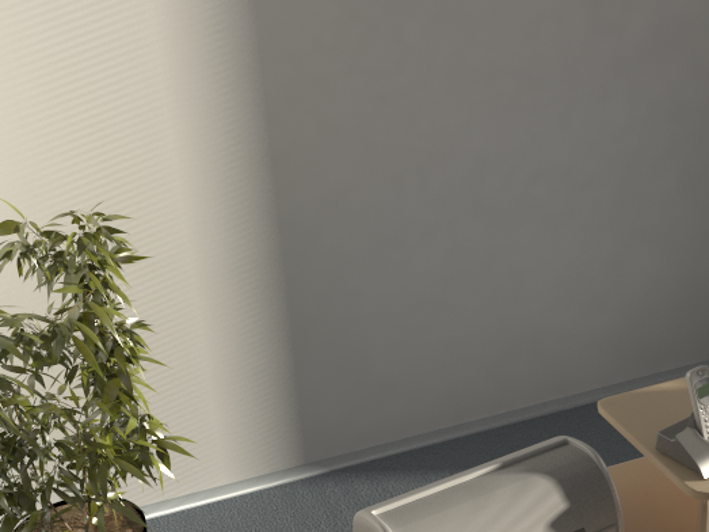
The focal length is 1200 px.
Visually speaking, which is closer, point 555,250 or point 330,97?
point 330,97

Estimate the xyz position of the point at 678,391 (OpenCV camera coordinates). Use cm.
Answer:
(61, 24, 222)

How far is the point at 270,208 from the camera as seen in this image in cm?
331

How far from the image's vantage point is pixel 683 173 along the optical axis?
3722mm

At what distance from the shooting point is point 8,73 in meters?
2.97

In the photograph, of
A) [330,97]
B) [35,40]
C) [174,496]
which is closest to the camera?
[35,40]

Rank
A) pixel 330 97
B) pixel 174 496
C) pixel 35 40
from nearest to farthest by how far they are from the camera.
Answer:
pixel 35 40 → pixel 330 97 → pixel 174 496

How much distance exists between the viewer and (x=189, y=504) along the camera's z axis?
3.54m

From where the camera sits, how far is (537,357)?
380 cm

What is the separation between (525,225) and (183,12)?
3.93 ft

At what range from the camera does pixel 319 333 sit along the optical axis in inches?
138

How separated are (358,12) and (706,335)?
5.54ft

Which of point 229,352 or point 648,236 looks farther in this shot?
point 648,236

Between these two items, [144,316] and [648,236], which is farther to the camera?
[648,236]

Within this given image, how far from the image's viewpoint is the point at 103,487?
2756mm

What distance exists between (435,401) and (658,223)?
0.90 m

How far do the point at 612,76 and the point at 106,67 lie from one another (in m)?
1.45

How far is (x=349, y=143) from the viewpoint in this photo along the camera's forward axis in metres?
3.32

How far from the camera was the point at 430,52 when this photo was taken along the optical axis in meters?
3.30

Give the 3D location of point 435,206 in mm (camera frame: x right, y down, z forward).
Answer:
(236, -170, 3480)

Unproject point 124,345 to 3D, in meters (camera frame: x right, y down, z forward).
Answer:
(-0.53, 0.18, 2.79)

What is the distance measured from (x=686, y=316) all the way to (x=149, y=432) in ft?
6.30

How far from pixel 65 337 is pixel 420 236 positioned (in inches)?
50.1
